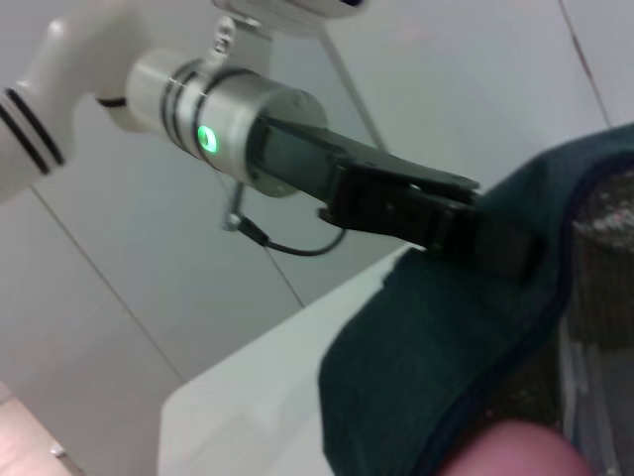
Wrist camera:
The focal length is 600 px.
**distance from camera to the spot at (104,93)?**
0.466 m

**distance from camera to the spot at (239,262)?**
1.360 m

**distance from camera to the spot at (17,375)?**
1.354 m

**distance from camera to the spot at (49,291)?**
1.306 m

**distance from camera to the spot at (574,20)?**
0.550 m

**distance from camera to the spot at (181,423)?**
0.676 m

